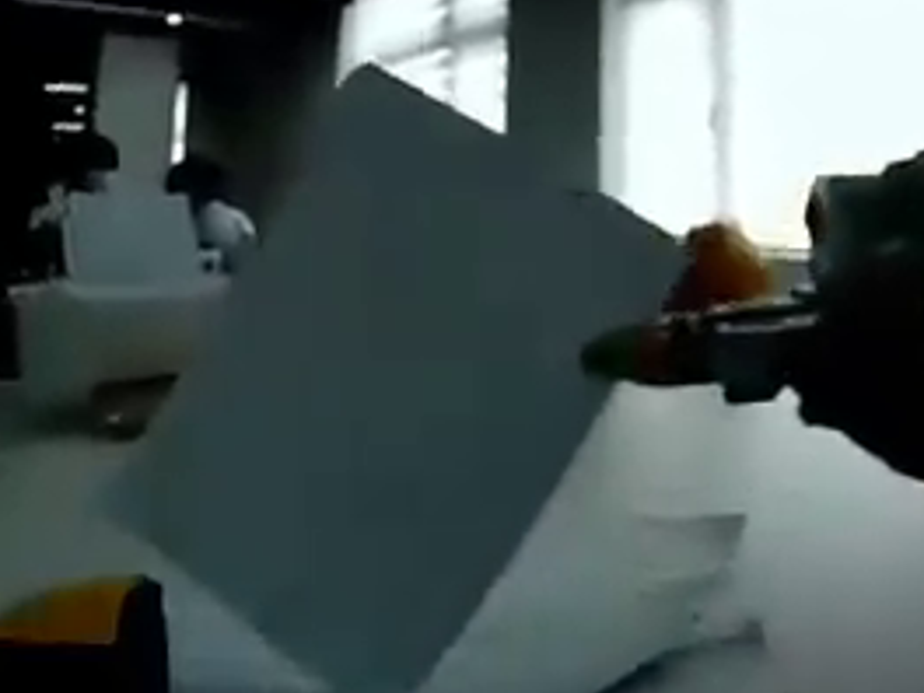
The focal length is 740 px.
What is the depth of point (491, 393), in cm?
34.5
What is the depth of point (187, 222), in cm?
110.2
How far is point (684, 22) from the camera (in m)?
2.950
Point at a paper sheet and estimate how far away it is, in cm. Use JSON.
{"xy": [397, 397], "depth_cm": 33.2}
